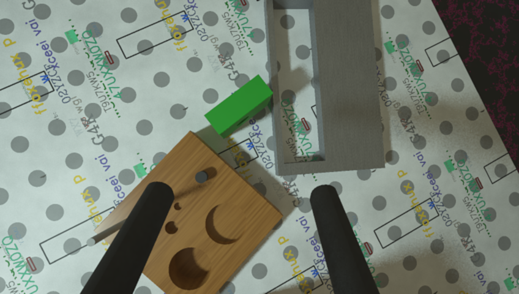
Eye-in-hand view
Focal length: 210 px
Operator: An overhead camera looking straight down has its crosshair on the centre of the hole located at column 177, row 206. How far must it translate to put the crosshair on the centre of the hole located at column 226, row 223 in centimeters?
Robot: 5 cm.
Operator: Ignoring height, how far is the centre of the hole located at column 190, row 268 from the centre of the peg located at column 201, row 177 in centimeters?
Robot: 9 cm.
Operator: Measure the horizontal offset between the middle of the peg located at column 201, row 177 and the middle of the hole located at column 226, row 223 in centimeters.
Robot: 5 cm.
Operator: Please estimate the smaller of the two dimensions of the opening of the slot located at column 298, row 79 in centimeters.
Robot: 4 cm.
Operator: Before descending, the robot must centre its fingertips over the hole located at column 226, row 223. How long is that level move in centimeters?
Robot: 5 cm.
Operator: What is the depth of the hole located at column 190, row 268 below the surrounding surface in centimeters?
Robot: 2 cm.
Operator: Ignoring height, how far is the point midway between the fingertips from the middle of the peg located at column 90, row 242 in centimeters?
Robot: 11 cm.
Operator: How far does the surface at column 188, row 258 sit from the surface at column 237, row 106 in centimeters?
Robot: 17 cm.
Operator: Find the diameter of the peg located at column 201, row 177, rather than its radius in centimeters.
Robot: 1 cm.
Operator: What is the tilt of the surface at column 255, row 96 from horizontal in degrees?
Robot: 0 deg.
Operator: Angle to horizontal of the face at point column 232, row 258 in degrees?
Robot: 0 deg.
